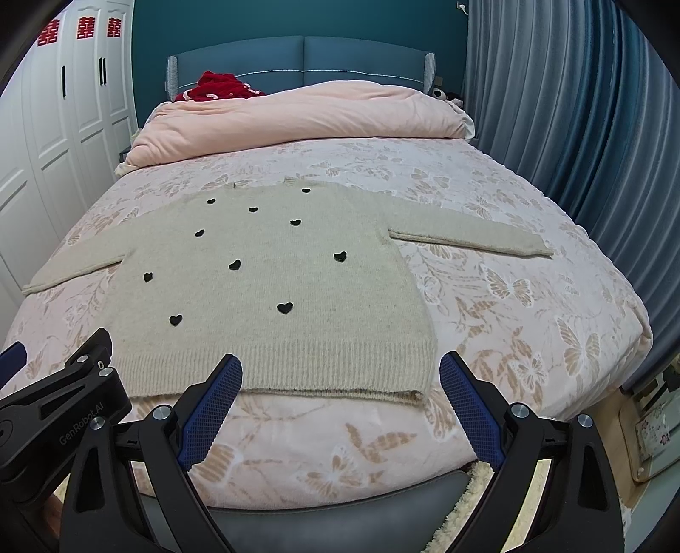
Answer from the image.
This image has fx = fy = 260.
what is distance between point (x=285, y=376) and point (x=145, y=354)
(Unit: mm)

Approximately 191 millimetres.

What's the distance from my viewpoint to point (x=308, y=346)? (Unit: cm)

It's about 29.5 centimetres away.

